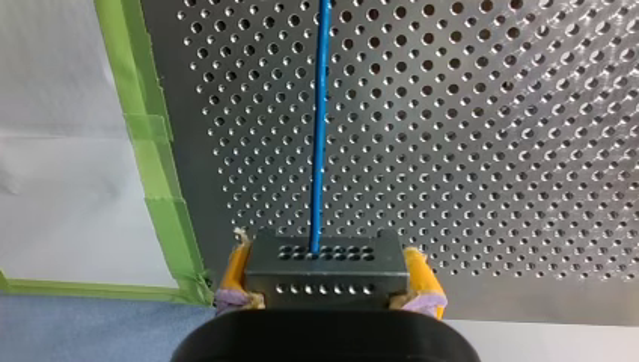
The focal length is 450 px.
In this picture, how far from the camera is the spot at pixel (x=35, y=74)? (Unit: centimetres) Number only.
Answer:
41.9
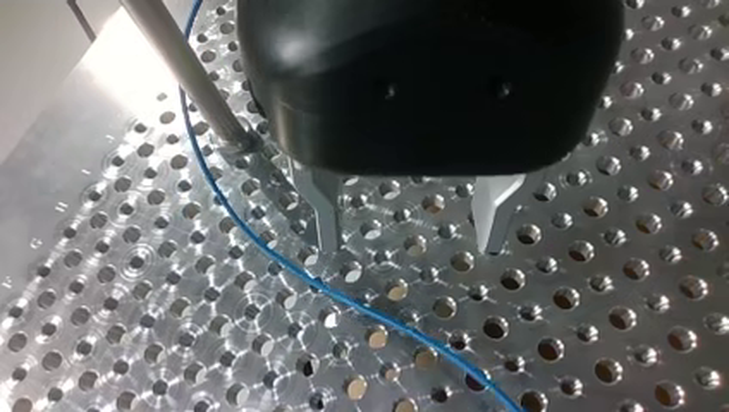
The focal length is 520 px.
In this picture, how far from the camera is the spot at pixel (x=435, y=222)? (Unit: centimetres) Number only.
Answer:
21.5
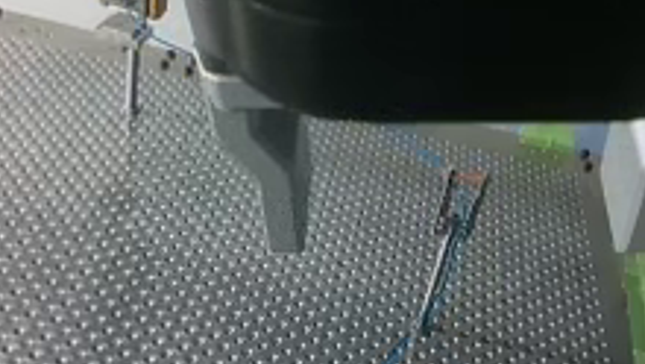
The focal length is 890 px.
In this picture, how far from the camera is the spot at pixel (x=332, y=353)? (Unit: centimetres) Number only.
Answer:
73.6
